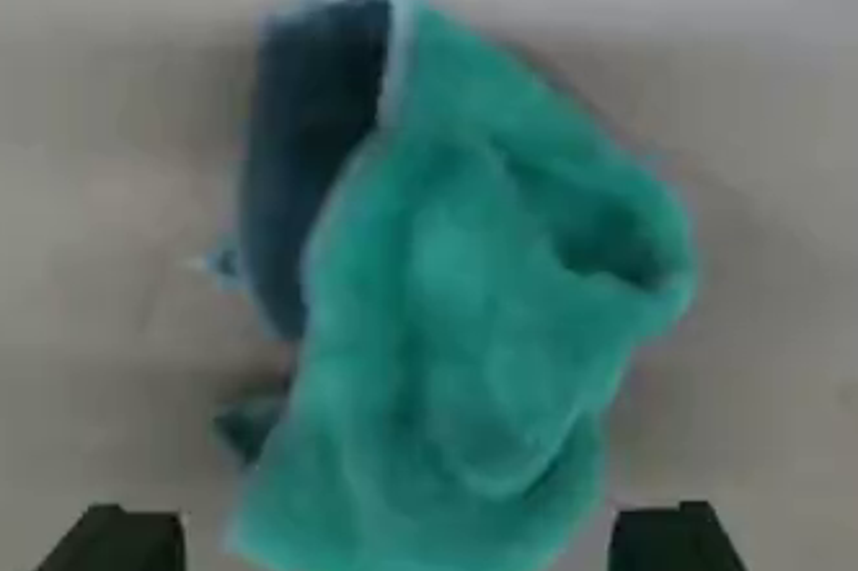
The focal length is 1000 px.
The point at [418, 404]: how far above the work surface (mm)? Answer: 38 millimetres
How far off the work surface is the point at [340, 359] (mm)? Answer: 38 millimetres
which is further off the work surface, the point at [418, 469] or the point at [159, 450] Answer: the point at [418, 469]
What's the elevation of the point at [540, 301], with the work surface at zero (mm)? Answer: 40 millimetres
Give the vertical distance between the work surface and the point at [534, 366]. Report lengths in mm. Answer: 44 millimetres
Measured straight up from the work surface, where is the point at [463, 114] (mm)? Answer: 21 millimetres
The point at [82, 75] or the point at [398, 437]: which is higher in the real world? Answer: the point at [398, 437]
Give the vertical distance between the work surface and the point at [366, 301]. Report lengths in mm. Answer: 37 millimetres
